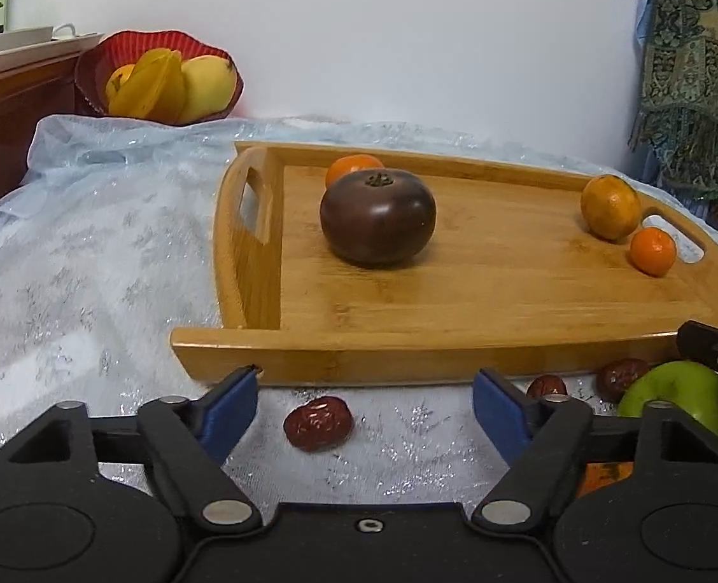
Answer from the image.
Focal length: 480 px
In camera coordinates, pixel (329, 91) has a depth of 0.679 m.
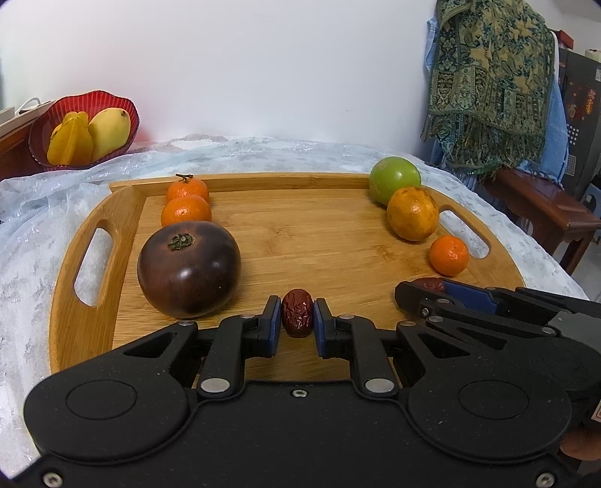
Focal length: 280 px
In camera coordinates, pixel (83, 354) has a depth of 0.108 m.
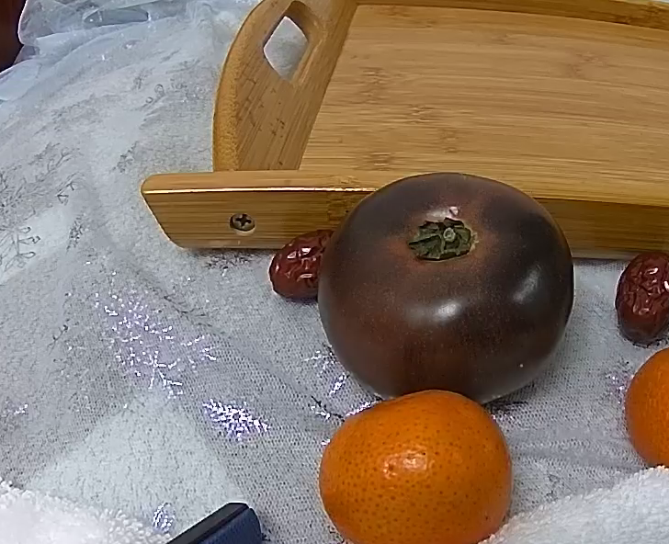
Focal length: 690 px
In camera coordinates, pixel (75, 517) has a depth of 0.151 m.
